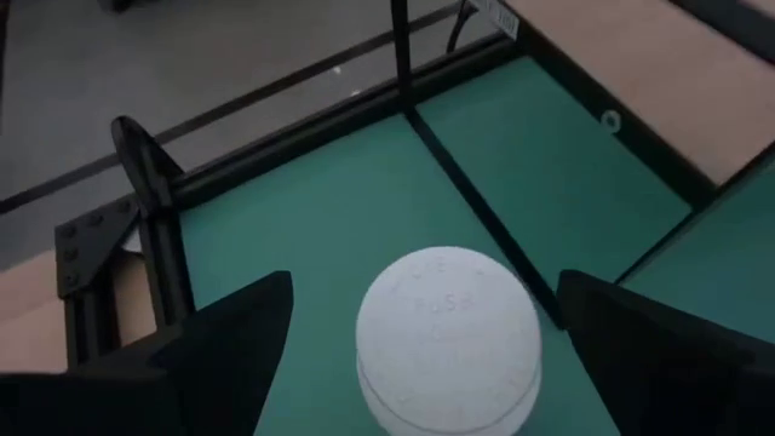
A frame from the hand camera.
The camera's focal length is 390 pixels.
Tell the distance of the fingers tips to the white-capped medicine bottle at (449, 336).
14 mm
